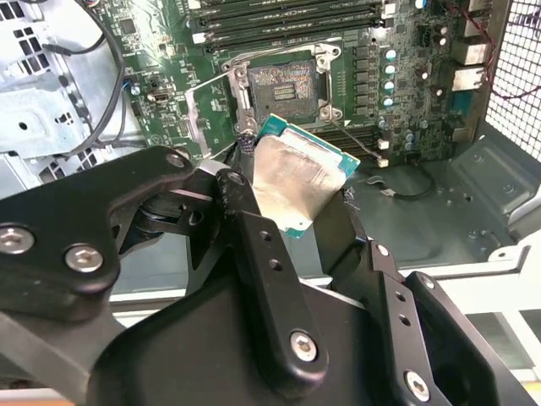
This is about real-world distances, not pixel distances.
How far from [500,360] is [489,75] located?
250 mm

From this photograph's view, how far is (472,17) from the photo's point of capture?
0.252 m

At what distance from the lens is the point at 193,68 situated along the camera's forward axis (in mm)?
293

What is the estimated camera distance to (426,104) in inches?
12.08

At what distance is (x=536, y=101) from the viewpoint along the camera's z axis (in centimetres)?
21.6

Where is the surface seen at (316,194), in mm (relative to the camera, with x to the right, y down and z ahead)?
(21, -3, 151)

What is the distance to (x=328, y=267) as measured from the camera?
0.132 m

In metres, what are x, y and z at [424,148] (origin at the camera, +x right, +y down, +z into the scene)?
(0.155, -0.053, 0.333)

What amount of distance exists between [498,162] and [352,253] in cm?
19.3

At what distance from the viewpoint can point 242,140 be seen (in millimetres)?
141

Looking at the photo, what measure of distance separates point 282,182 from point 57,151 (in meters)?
0.197

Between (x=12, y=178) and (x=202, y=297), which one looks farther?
(x=12, y=178)

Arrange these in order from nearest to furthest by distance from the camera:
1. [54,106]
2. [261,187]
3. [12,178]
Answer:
[261,187] → [54,106] → [12,178]

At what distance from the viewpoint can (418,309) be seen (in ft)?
0.348

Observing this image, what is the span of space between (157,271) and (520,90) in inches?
11.77

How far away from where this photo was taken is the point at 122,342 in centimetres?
5.6

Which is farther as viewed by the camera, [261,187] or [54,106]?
[54,106]

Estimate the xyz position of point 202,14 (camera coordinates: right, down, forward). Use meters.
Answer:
(-0.052, -0.147, 0.262)

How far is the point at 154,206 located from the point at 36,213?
37 millimetres

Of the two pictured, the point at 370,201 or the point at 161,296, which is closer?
the point at 161,296

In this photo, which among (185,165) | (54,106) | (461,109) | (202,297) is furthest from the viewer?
(461,109)

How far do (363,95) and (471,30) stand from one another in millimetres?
92

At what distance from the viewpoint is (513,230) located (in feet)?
0.710
